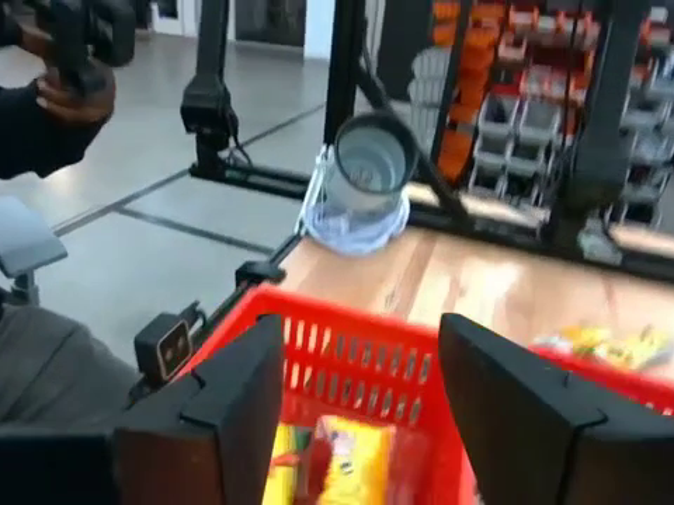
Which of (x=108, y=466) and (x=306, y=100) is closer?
(x=108, y=466)

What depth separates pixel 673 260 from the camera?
0.686 metres

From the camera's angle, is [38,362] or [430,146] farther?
[430,146]

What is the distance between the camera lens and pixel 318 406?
0.248m

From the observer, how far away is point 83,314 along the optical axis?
1.662m

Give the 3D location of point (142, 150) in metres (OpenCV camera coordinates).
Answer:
(-1.403, -0.733, 3.190)

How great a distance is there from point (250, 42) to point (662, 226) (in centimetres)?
492.1

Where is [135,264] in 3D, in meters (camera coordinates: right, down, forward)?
(-0.903, 0.053, 1.980)

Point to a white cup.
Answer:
(372, 167)

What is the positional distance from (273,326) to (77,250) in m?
2.275

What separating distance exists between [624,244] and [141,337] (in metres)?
0.701

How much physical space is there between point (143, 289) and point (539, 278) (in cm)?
161.1

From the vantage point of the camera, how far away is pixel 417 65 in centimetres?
262.4

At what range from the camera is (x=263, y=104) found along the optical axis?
418.3 centimetres

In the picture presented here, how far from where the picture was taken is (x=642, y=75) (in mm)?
1905

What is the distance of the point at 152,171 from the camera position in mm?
2889

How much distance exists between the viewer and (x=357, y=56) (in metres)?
0.639

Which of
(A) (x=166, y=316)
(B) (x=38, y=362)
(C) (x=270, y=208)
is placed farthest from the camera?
(C) (x=270, y=208)
